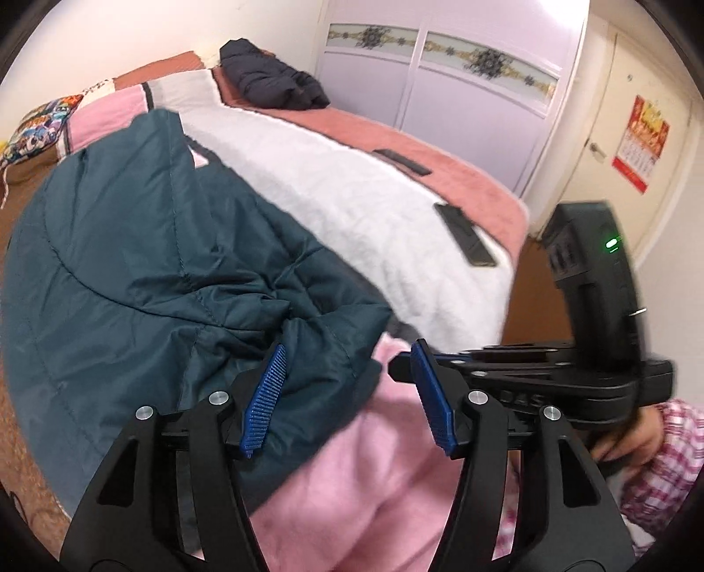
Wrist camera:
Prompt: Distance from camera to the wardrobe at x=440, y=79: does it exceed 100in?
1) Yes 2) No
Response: 2)

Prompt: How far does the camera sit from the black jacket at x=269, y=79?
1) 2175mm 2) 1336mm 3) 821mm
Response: 3)

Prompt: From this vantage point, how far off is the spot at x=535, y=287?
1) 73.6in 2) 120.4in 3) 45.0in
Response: 3)

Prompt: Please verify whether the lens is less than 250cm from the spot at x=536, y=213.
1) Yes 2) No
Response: 1)

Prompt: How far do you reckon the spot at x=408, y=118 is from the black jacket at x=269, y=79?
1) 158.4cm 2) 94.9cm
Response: 2)

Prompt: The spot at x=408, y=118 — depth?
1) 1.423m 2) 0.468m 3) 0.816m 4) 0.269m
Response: 1)

